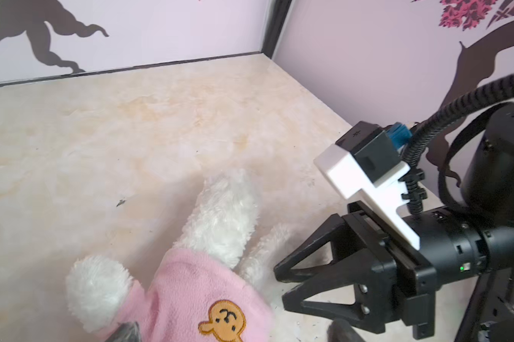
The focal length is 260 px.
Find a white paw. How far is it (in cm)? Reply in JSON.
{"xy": [220, 224], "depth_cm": 25.9}
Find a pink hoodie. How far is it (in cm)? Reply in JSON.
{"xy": [202, 317], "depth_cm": 20.6}
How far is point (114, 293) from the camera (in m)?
0.19
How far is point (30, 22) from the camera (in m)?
0.43
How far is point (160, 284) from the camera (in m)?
0.22
